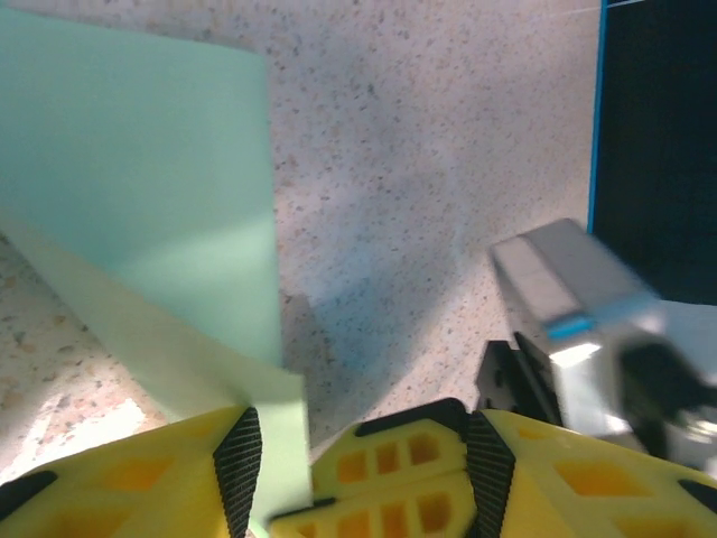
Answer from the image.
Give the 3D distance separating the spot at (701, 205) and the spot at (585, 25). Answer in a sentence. The actual distance between the spot at (701, 205) and the spot at (585, 25) is close to 26.0 cm.
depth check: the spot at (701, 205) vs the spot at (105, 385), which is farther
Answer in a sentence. From the camera's viewpoint, the farther of the spot at (701, 205) and the spot at (105, 385) is the spot at (701, 205).
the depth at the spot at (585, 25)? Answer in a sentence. The camera sees the spot at (585, 25) at a depth of 39.3 cm.
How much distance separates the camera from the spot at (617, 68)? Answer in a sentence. Along the camera's viewing axis, the spot at (617, 68) is 49.2 cm out.
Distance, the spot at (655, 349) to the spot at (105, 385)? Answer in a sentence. From the spot at (655, 349) to the spot at (105, 385) it is 12.4 cm.
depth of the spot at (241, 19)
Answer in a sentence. The camera sees the spot at (241, 19) at a depth of 12.2 cm.
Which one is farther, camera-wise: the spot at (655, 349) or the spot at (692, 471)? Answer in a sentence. In terms of distance to the camera, between the spot at (655, 349) and the spot at (692, 471) the larger belongs to the spot at (655, 349).
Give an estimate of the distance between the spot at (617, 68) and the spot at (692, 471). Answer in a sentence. The segment joining the spot at (617, 68) and the spot at (692, 471) has a length of 55.8 cm.
